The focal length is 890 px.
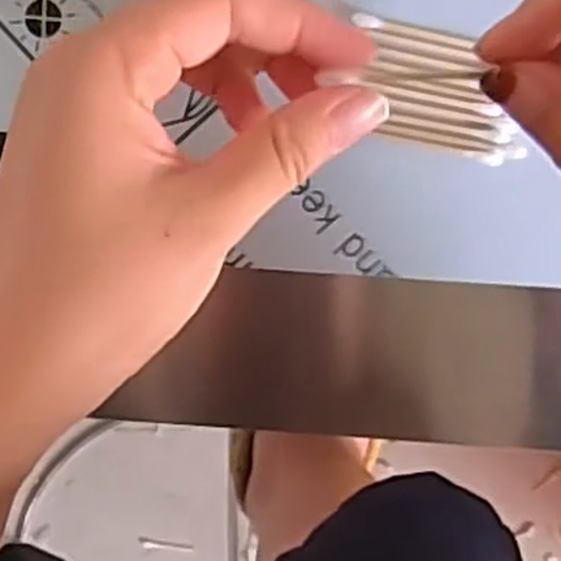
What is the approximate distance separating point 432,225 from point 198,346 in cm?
32.1

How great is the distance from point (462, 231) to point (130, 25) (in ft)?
0.550

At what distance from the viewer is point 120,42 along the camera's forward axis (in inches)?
8.17

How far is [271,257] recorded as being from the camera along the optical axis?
0.338 metres

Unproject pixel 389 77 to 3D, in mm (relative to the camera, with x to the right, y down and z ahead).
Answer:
(40, -74, 323)

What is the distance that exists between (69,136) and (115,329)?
0.048 metres

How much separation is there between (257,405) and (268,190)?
42.4 cm

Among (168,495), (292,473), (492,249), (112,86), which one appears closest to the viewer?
(112,86)

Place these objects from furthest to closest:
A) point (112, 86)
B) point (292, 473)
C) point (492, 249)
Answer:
1. point (292, 473)
2. point (492, 249)
3. point (112, 86)

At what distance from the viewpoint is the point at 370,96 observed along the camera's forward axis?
0.231 m

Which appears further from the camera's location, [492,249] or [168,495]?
[168,495]

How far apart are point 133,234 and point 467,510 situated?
0.134m

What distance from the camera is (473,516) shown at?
0.274 metres

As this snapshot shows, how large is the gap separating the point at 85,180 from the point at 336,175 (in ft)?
0.470

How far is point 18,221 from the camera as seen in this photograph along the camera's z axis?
21.7cm

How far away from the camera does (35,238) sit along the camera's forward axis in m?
0.213

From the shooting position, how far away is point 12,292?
0.215 m

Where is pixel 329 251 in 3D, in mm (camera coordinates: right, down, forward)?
(18, -11, 338)

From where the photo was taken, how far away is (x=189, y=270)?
22.0 centimetres

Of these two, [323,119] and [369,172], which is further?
[369,172]

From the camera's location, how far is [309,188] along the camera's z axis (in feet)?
1.091

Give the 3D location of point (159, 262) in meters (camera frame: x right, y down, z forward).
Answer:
(-0.029, -0.005, 0.212)

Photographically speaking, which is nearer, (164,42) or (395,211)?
(164,42)
